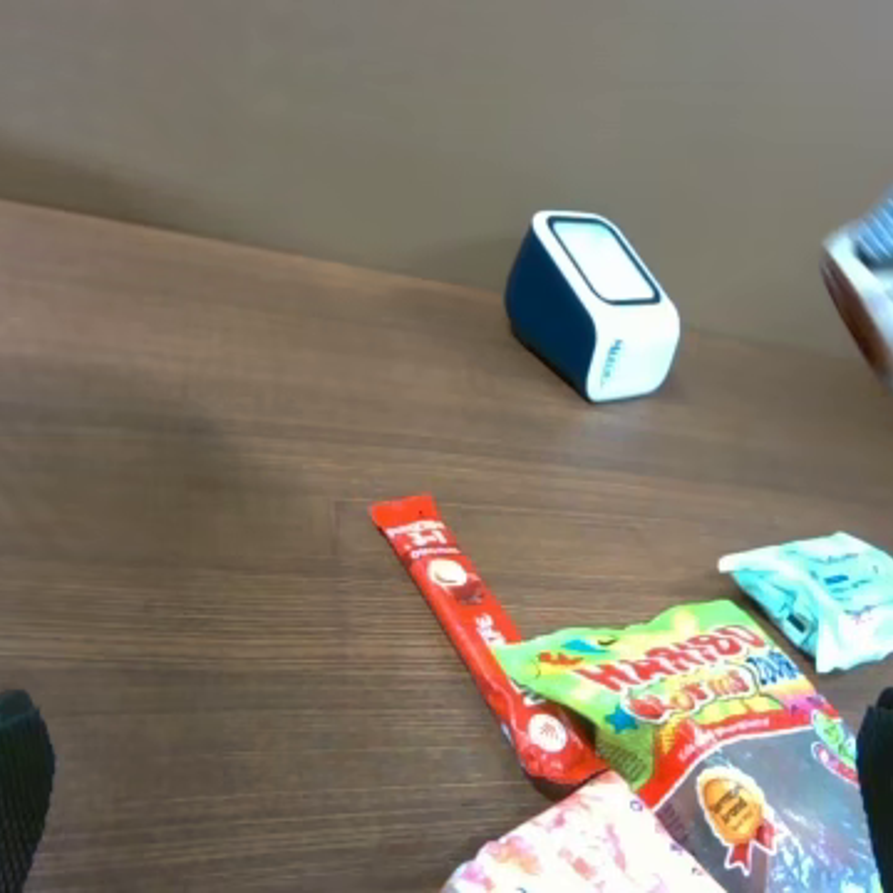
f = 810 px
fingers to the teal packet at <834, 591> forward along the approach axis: 25.6 cm
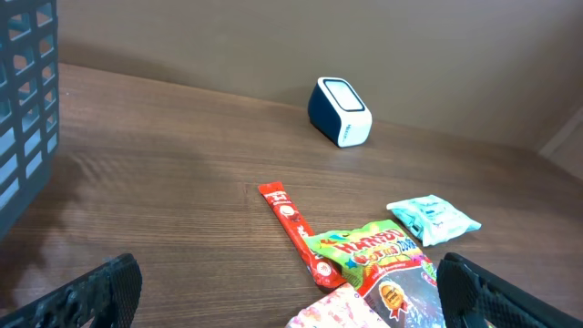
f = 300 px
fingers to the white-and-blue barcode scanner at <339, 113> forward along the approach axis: 43.5 cm
